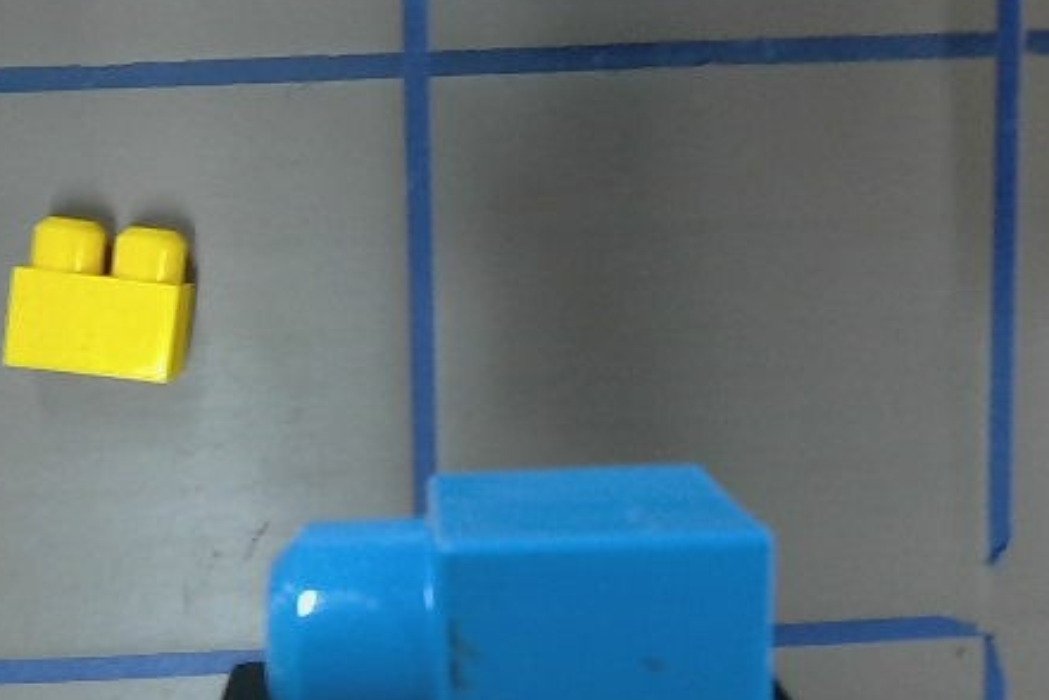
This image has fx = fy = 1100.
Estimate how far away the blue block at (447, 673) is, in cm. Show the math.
Real size ≈ 5.9 cm
Edge pixels: (269, 673), (769, 673)
Apparent size = 769 - 269 = 500 px
Depth = focal length · real size / apparent size = 1100 · 5.9 / 500 = 13.0 cm
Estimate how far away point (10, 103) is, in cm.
44.5
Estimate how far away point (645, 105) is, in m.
0.45
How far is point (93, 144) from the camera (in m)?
0.45
